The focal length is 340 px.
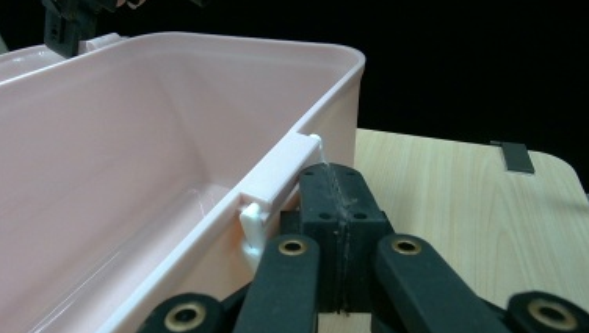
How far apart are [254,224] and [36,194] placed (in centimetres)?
17.1

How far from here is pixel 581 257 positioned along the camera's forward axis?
214 mm

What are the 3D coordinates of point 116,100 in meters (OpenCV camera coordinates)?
(-0.115, -0.043, 0.221)

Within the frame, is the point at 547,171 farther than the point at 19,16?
No

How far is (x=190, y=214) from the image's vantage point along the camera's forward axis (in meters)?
0.264

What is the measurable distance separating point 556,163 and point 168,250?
32.9 cm

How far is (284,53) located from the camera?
0.661ft

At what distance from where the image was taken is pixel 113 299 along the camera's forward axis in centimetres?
20.6

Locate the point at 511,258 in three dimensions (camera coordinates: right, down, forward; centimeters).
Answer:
(14.1, 6.0, 21.7)

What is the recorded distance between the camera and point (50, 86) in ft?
0.606

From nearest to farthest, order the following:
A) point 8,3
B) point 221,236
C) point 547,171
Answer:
point 221,236 → point 547,171 → point 8,3

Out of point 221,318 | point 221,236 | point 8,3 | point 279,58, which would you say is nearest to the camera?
point 221,318

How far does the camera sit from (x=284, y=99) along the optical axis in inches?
8.65

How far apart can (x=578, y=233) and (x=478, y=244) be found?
0.235ft

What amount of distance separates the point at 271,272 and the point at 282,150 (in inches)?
1.67

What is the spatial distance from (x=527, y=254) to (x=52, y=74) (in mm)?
305

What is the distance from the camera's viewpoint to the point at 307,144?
0.100 metres

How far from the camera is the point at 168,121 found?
10.24 inches

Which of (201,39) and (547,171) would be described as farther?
(547,171)

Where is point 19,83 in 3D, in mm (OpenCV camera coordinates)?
(-137, -42, 172)

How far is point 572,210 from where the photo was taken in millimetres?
247

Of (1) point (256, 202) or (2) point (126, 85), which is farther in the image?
(2) point (126, 85)

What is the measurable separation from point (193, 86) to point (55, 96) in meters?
0.086
